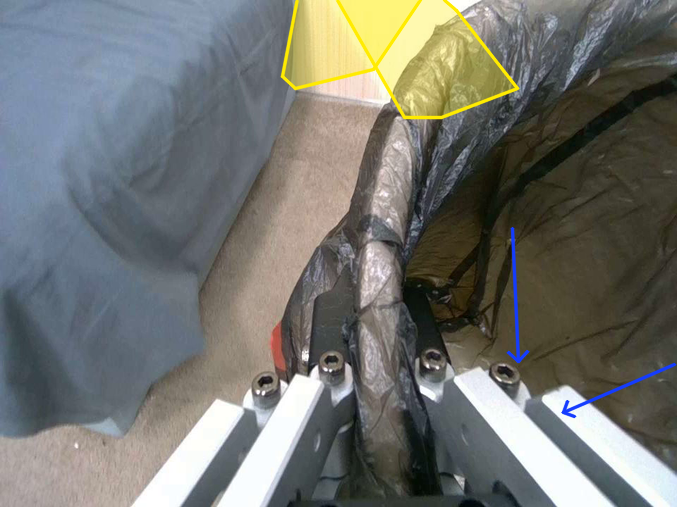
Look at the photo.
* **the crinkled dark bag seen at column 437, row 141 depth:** 13.1 cm
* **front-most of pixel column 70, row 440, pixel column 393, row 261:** Pixel column 393, row 261
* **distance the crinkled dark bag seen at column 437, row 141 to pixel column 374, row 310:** 6.0 cm
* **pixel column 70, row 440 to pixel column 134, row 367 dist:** 22.5 cm
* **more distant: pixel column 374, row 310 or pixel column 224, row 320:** Pixel column 224, row 320
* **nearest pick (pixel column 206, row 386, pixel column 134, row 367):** Pixel column 134, row 367
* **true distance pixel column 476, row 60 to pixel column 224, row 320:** 54.0 cm
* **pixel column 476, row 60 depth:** 13.2 cm
